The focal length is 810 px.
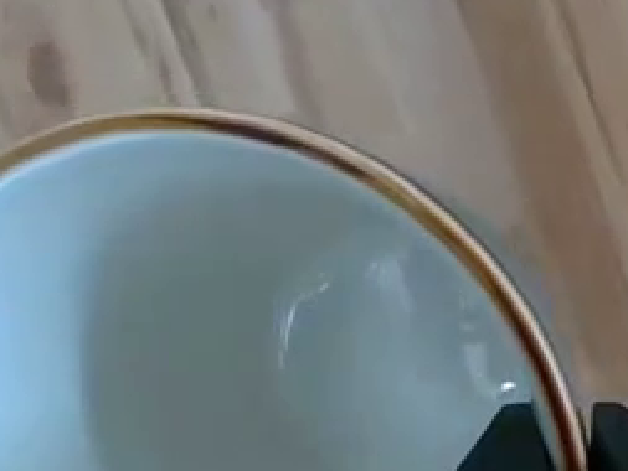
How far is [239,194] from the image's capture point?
0.410 feet

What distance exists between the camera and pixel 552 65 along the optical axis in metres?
0.379

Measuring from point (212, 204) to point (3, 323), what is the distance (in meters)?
0.034

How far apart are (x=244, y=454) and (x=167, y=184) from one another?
0.181 feet

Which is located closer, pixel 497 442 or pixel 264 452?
pixel 497 442

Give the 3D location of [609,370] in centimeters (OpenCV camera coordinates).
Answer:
(14.2, 6.5, 36.7)

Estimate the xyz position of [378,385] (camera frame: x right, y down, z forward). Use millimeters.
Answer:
(12, 28, 151)

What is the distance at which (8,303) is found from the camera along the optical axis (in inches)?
4.98

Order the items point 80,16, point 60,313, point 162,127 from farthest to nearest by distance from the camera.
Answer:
point 80,16, point 60,313, point 162,127

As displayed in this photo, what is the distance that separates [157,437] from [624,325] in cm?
28.2

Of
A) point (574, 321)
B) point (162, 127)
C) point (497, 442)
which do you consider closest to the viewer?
point (497, 442)

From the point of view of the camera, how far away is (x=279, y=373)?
0.152 m

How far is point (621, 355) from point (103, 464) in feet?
0.953

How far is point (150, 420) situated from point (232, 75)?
29.3 cm

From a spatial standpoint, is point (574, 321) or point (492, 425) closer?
point (492, 425)

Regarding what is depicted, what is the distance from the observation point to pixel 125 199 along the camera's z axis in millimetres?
123

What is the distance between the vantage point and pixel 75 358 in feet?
0.448

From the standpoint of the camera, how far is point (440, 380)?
0.148 meters

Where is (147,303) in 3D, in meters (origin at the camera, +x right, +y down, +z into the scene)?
(-0.026, 0.011, 0.138)

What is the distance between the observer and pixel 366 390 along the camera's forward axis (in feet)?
0.497

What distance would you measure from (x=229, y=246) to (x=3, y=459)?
1.82 inches

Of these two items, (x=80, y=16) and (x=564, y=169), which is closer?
(x=564, y=169)

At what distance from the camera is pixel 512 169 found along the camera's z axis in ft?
1.253
